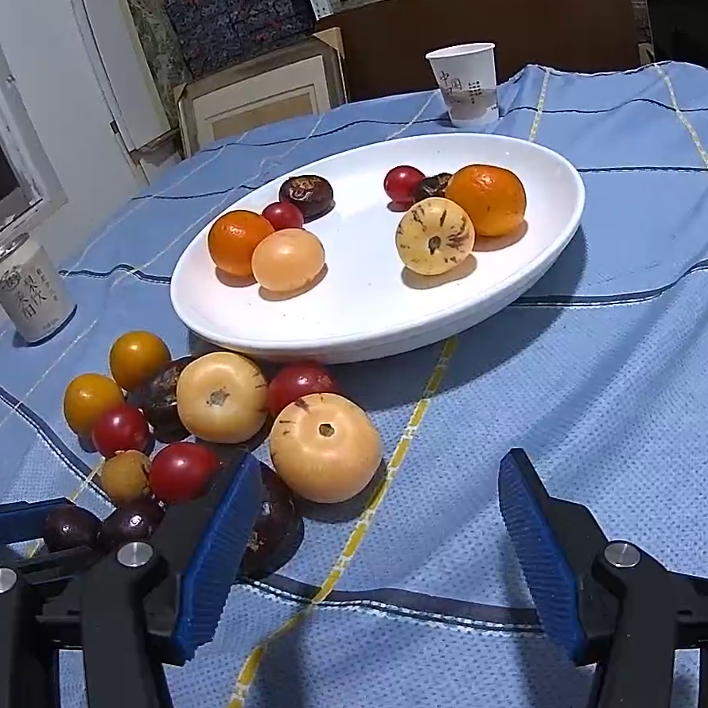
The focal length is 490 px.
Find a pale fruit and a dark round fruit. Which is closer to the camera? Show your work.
Pale fruit: at (433, 235), depth ≈ 24.4 cm
Dark round fruit: at (71, 527), depth ≈ 16.5 cm
Depths: 16.5 < 24.4
Closer to the camera: dark round fruit
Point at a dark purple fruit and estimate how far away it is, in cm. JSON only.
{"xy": [309, 192], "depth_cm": 35.5}
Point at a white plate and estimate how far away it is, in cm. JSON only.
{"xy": [367, 311], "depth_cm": 25.7}
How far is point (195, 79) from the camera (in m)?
1.538
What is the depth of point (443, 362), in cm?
22.4
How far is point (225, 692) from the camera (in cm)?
12.4
